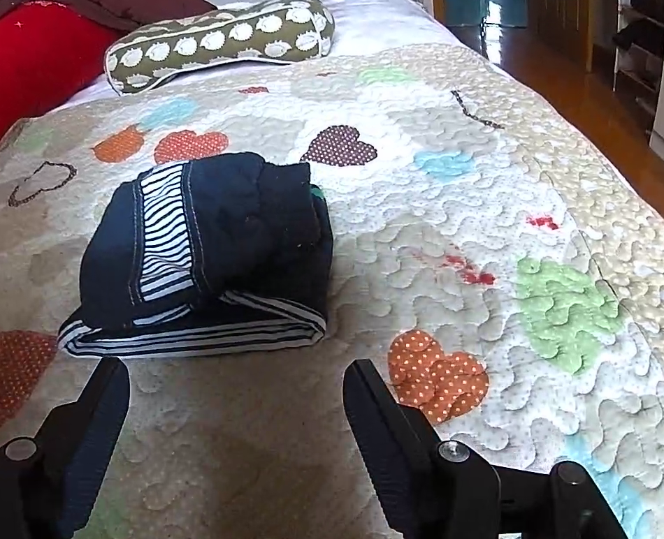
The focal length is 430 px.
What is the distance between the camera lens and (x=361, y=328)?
0.250 m

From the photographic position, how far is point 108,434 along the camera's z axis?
3.43 inches

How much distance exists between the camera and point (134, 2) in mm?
754

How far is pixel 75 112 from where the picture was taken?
2.022 ft

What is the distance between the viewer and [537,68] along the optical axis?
2066 mm

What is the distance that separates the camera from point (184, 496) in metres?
0.182

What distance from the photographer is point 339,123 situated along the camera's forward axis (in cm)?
44.7

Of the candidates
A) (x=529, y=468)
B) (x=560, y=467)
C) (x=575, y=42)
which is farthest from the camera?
(x=575, y=42)

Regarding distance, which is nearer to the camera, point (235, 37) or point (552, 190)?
point (552, 190)

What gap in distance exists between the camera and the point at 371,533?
0.544 ft

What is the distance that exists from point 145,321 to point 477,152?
1.033ft

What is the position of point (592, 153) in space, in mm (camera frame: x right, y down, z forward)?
(269, -109, 364)

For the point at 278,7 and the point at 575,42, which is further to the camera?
the point at 575,42

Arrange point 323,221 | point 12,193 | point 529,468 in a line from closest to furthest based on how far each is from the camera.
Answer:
point 529,468 < point 323,221 < point 12,193

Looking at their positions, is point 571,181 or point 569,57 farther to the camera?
point 569,57

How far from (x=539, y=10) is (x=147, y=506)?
336.8 cm

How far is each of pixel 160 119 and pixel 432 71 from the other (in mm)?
385

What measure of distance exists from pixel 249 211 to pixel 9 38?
29.04 inches

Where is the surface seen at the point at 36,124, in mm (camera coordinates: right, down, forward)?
(-515, -263, 600)

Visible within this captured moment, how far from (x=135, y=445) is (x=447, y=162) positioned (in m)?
0.328

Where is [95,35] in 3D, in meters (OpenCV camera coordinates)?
(-0.511, -0.538, 0.759)

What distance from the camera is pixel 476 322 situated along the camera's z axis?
247 millimetres

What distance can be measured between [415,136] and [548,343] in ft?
0.839
